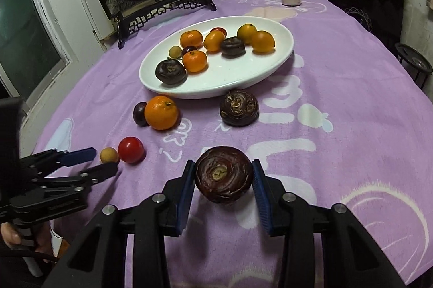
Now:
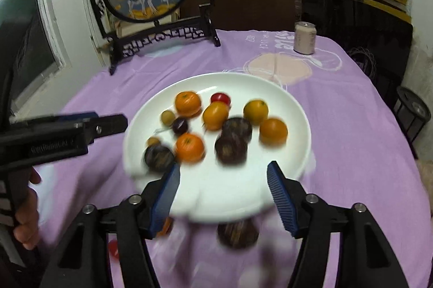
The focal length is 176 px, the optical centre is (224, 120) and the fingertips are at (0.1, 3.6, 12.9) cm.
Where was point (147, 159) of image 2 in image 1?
[159, 71]
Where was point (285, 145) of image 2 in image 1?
[274, 53]
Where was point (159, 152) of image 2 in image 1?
[169, 64]
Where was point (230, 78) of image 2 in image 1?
[225, 20]
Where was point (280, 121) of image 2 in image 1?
[266, 32]
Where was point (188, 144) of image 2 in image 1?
[193, 55]
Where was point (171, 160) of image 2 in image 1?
[180, 69]
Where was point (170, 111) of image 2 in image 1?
[177, 46]
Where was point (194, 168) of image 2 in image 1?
[199, 75]
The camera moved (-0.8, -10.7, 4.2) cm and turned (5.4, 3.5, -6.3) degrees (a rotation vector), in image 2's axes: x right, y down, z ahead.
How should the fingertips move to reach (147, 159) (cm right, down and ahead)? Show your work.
Match in image 1: (159, 71)
Lens distortion: too large to triangulate
Depth ≈ 19.1 cm
Right of the camera ≈ -9.3 cm
Down from the camera ≈ 4.7 cm
Offset = (right, down, depth) − fingertips = (-9.3, 4.7, 19.1) − (0.1, 3.6, 12.9) = (-9.4, 1.1, 6.2) cm
Would the fingertips close on that exact spot? no
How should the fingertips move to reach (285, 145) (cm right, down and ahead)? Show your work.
Match in image 1: (274, 53)
Lens distortion: too large to triangulate
Depth ≈ 22.2 cm
Right of the camera ≈ 8.1 cm
Down from the camera ≈ 3.4 cm
Offset = (right, down, depth) − fingertips = (8.1, 3.4, 22.2) − (0.1, 3.6, 12.9) = (8.0, -0.2, 9.3) cm
Would the fingertips close on that exact spot? no
